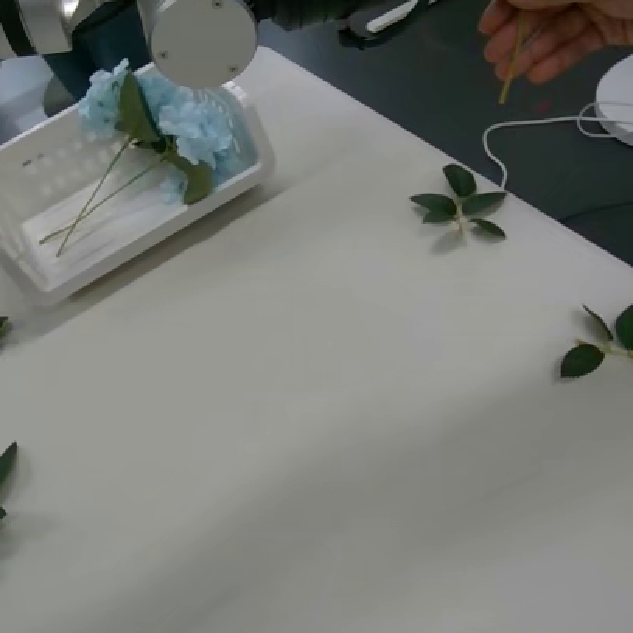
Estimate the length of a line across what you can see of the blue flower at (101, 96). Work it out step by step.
Actual size ≈ 4.3 cm
Opposite edges: (86, 93), (118, 100)
Apparent size = √((118 - 86)² + (100 - 93)²) = 33 px
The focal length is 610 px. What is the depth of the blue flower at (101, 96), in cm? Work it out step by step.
Distance from the camera = focal length × actual size / apparent size = 610 × 4.3 / 33 = 79.5 cm
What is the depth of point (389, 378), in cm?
58.7
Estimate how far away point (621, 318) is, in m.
0.555
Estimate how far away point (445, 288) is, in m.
0.638
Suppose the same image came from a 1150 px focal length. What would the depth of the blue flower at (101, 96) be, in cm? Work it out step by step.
Distance from the camera = focal length × actual size / apparent size = 1150 × 4.3 / 33 = 149.8 cm
